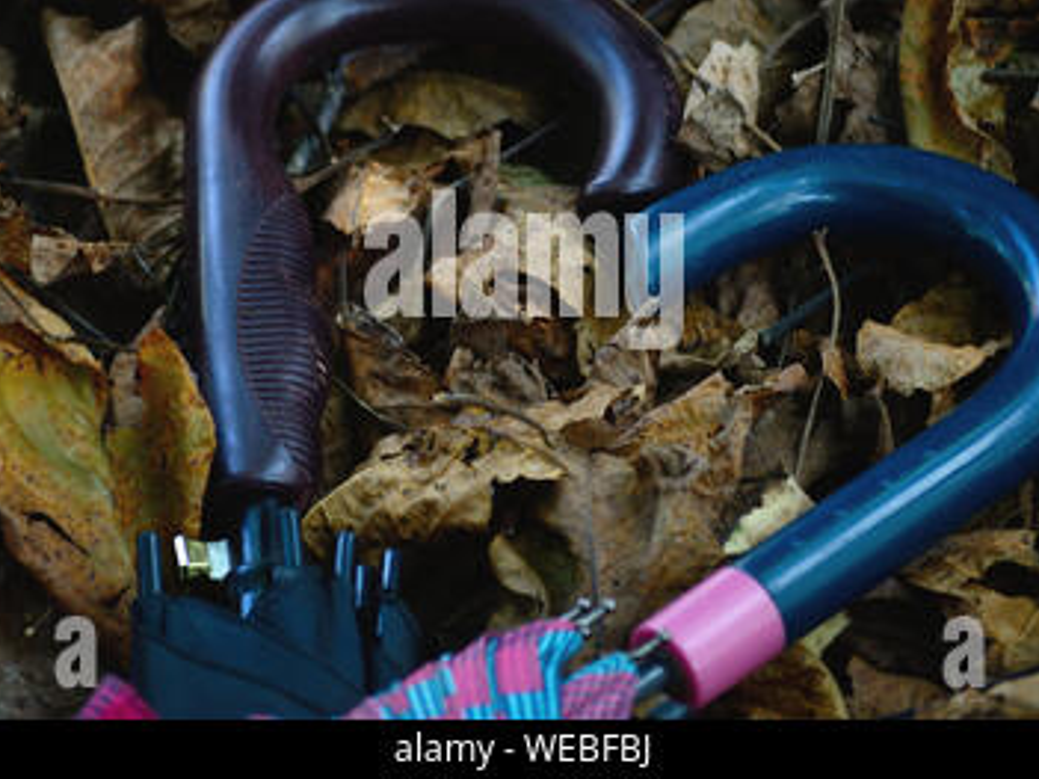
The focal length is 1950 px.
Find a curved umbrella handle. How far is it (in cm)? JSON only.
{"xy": [936, 454], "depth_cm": 40.6}
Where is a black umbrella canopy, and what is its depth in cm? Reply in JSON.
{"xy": [270, 632], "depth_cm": 37.9}
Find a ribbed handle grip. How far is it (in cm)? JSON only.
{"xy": [270, 214], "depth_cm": 46.1}
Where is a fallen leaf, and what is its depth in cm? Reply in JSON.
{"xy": [78, 451], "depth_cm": 41.5}
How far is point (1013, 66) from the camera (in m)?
0.483
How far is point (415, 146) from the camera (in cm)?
51.3
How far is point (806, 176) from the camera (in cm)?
45.8
